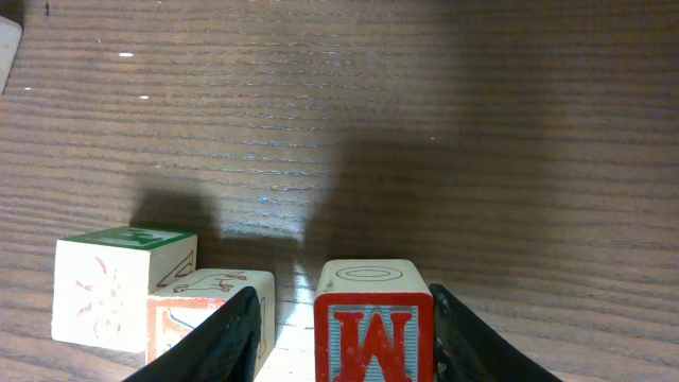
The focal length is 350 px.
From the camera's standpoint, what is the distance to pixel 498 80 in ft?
0.369

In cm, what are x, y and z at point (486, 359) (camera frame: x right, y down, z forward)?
(2.7, 3.0, 6.1)

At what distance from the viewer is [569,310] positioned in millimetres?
112

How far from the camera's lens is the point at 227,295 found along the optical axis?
0.327 ft

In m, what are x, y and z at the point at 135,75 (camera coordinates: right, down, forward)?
(-0.076, -0.043, 0.129)

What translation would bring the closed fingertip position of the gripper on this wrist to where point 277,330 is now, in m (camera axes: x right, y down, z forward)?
(-0.021, 0.016, 0.030)

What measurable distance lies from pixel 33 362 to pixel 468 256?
0.175m

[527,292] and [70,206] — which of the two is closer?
[527,292]

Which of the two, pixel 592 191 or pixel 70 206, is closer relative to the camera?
pixel 592 191

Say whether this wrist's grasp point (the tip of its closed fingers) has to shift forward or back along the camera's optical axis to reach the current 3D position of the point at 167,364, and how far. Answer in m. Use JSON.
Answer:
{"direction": "back", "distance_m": 0.038}

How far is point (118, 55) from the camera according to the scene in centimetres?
12.9

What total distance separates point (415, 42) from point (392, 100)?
2.1 cm

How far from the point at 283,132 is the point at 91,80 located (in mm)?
79

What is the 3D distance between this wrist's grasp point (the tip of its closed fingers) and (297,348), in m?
0.039

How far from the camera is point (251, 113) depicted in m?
0.123

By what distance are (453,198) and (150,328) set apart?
0.101 meters

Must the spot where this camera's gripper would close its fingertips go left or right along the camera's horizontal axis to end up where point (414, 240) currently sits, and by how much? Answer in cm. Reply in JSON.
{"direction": "right", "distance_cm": 2.7}

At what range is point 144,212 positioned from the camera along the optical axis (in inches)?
5.11

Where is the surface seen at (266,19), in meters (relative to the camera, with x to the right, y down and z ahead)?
(-0.025, -0.060, 0.122)

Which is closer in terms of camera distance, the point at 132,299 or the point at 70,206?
the point at 132,299

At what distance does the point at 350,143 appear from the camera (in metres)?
0.119

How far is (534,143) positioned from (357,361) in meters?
0.087

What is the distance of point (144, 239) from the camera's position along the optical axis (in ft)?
0.368

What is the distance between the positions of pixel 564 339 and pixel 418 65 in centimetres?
10.3

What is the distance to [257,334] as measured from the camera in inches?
3.73
